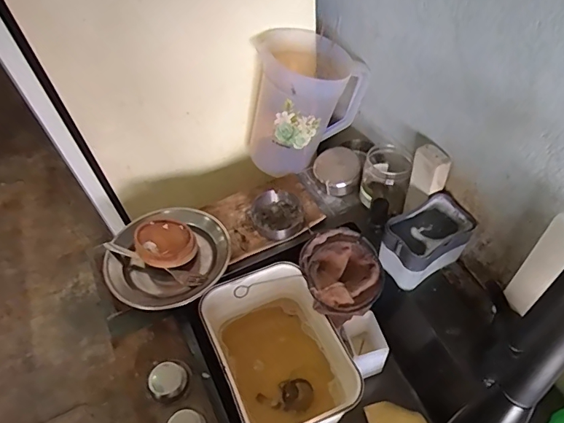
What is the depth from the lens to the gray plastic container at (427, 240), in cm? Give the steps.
Edge pixels: (383, 267), (467, 211)
True span parallel to the image plane ≈ 17.4 cm
Apparent span = √((467 − 383)² + (267 − 211)²) = 101 px
Focal length ≈ 430 px
Distance = focal length × true span / apparent span = 430 × 17.4 / 101 = 74.1 cm
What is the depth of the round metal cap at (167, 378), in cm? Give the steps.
Edge pixels: (147, 380), (188, 380)
True span parallel to the image plane ≈ 6.2 cm
Apparent span = 188 − 147 = 41 px
Distance = focal length × true span / apparent span = 430 × 6.2 / 41 = 65.0 cm
